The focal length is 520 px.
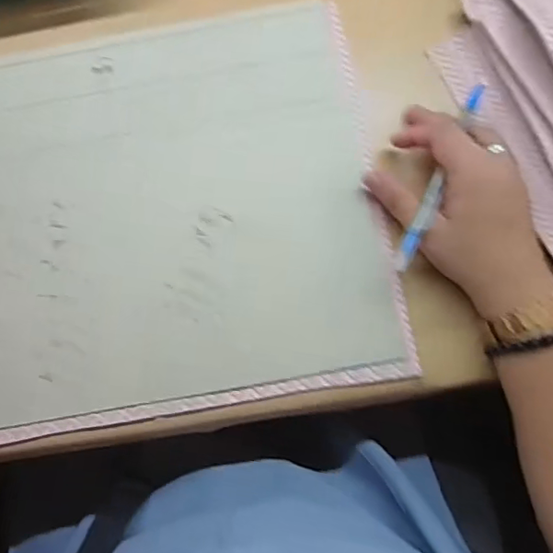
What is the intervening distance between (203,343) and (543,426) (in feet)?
0.752

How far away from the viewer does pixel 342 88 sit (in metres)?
0.422

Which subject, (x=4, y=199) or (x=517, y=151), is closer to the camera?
(x=4, y=199)

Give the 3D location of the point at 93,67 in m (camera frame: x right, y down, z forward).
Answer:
(-0.150, -0.169, 0.400)

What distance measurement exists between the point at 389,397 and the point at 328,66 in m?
0.255

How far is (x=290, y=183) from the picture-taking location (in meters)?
0.411

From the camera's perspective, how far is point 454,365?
1.286 ft

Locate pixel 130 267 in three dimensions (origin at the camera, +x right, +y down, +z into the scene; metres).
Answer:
(-0.114, -0.007, 0.383)

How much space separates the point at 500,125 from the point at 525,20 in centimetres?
7.5

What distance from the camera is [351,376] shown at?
38.7 cm

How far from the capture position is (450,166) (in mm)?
379

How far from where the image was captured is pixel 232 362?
39.9cm

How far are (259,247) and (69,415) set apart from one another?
190 millimetres

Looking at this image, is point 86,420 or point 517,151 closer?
point 86,420

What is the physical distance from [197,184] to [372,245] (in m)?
0.141

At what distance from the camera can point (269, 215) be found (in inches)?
16.17

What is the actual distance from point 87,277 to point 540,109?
354mm

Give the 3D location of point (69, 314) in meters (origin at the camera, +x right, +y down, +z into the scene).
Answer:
(-0.156, 0.028, 0.366)

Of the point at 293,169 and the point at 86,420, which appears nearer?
the point at 86,420

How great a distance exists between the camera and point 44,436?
344mm

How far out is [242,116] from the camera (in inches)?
15.91
